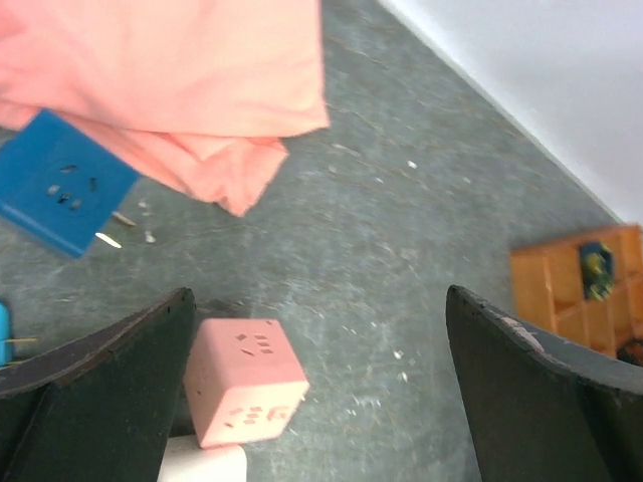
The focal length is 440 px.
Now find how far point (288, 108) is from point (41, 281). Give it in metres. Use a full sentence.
From point (41, 281) to point (288, 108) it is 0.221 m.
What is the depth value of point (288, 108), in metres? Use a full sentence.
Along the camera's viewing axis, point (288, 108) is 0.363 m out.
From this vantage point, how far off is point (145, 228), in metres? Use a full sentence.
Point (145, 228) sits 0.306 m from the camera.
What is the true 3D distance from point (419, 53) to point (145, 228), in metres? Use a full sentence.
The straight-line distance between point (419, 53) and point (145, 228) is 0.365 m.
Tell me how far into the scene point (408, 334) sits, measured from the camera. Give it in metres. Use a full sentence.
The depth at point (408, 334) is 0.452 m.
